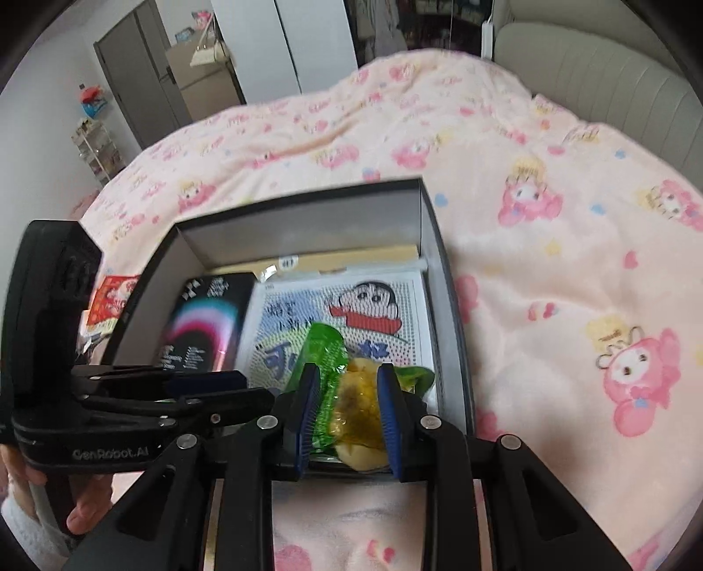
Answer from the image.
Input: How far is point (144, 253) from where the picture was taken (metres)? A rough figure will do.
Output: The camera is 0.42 m from point (144, 253).
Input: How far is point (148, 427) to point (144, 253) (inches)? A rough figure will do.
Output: Straight line: 19 in.
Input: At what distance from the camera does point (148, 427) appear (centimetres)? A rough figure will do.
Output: The camera is 7 cm from point (148, 427).
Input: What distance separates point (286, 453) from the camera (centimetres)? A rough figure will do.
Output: I'd say 7 cm.
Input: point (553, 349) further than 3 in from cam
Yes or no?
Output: yes
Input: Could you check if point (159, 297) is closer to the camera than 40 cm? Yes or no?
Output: yes
